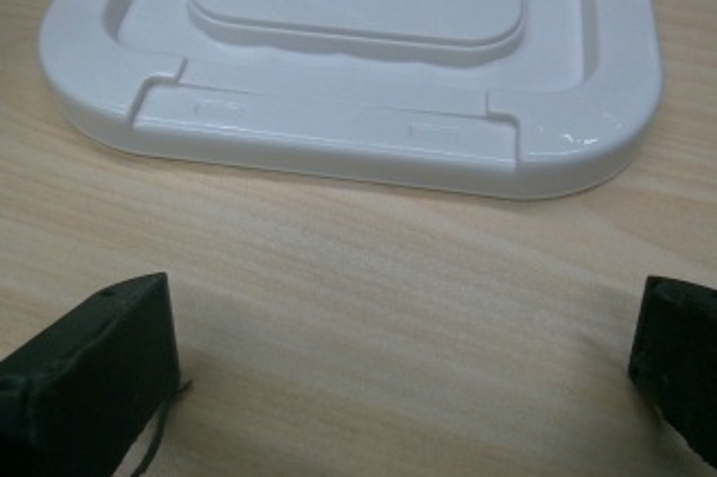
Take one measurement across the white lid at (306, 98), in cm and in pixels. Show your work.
Physical span ~ 14.8 cm
Edges: (62, 98), (659, 98)
Span in the image = 659 - 62 = 597 px
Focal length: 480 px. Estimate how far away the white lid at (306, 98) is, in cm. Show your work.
Depth = focal length * physical span / span in the image = 480 * 14.8 / 597 = 11.9 cm
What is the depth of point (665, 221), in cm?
11.5
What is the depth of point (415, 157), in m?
0.11
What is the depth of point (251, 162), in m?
0.12
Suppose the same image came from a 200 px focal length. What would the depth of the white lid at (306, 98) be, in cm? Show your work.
Depth = focal length * physical span / span in the image = 200 * 14.8 / 597 = 5.0 cm
